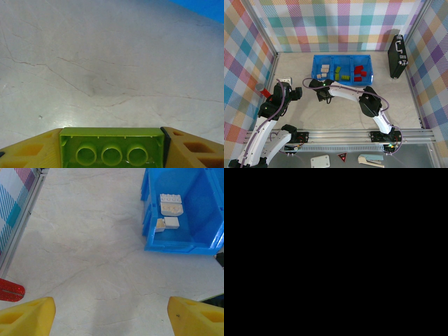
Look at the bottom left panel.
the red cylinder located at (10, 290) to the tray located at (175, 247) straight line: 36.5 centimeters
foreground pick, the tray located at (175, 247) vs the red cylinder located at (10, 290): the red cylinder
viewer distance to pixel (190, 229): 38.7 centimeters
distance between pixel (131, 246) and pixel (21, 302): 29.8 centimeters
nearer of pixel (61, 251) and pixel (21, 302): pixel (21, 302)
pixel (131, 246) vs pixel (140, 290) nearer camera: pixel (140, 290)
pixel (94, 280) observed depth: 33.3 centimeters
